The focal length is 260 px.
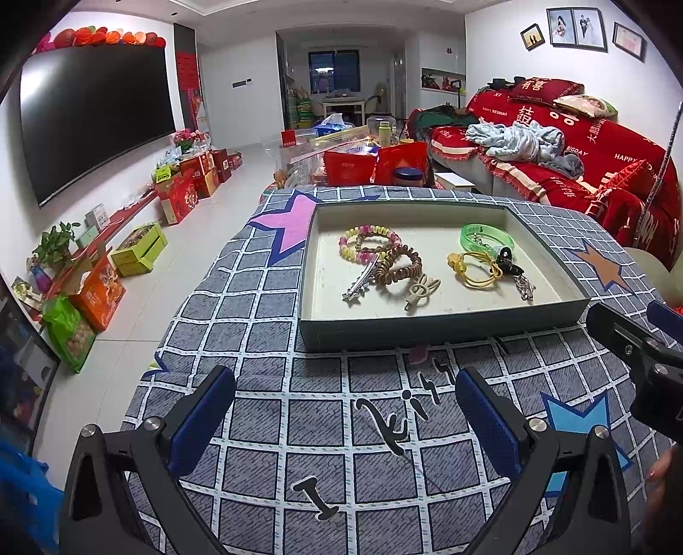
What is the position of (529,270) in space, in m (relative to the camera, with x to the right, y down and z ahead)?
(0.231, -0.027, 0.271)

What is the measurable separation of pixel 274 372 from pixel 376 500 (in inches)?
4.70

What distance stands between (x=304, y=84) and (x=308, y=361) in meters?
6.168

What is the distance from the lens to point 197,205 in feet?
6.702

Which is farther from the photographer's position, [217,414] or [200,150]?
[200,150]

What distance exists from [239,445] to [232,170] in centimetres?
337.4

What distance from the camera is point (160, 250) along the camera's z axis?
1453mm

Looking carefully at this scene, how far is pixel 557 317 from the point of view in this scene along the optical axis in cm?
19.4

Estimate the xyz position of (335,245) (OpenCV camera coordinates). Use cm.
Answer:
(-1.1, -5.8, 32.0)

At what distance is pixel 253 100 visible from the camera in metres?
3.444

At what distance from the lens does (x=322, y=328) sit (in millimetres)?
188

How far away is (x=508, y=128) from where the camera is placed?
117.6 cm

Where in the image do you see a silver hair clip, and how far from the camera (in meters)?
(358, 283), 0.253 meters

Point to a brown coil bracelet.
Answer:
(399, 266)

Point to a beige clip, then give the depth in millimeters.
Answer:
(421, 290), 246 millimeters

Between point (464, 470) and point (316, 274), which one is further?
point (316, 274)

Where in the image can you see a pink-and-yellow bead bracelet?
[369,243]

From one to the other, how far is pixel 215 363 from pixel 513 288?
1.001ft

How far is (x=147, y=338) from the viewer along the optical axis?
3.024 ft

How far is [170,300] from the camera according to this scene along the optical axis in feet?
3.629

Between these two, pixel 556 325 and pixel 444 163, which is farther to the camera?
pixel 444 163
